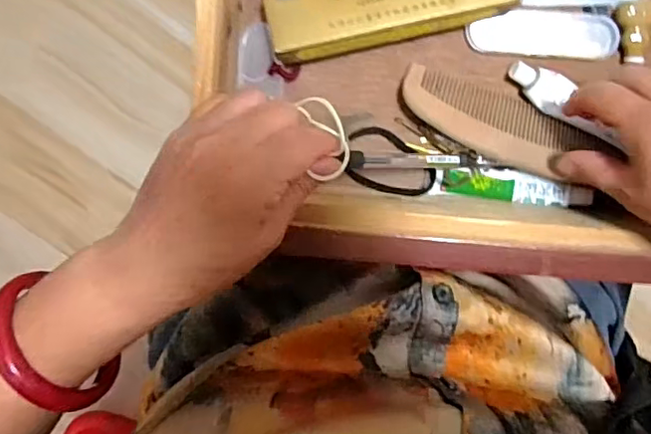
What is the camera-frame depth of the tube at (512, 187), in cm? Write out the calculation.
Edge pixels: (436, 176), (593, 198)
Real span across the line of sight ≈ 10.8 cm
Span in pixels = √((593 − 436)² + (198 − 176)²) = 159 px
Focal length ≈ 570 px
Depth = focal length × real span ÷ span in pixels = 570 × 10.8 ÷ 159 = 38.7 cm
